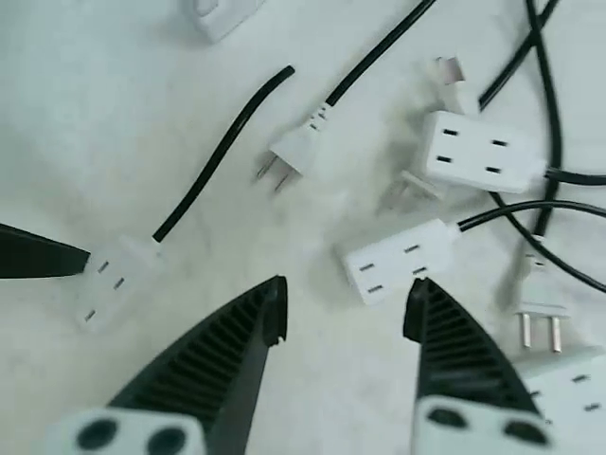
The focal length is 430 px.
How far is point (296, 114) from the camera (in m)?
0.232
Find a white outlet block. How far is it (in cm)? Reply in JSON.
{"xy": [470, 152], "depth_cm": 18.9}
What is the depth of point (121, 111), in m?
0.243
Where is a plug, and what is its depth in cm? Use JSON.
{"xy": [295, 147], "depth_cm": 22.8}
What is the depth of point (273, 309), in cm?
11.9
